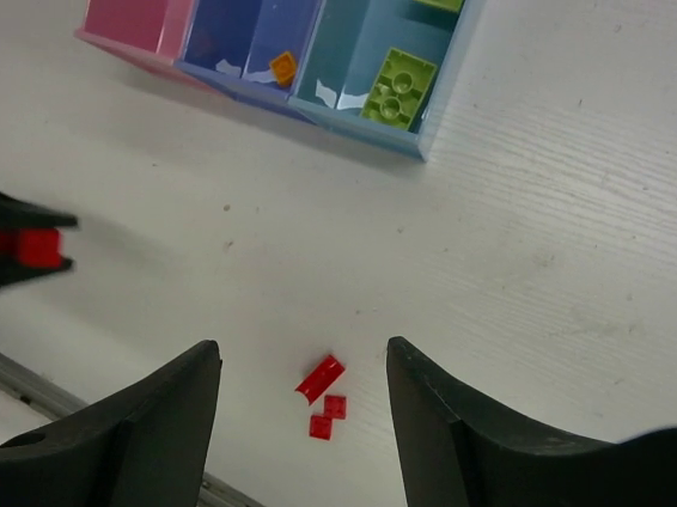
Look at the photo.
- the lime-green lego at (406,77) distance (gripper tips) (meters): 0.211
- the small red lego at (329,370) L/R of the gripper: right
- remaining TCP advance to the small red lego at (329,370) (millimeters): 91
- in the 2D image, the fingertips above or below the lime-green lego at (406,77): below
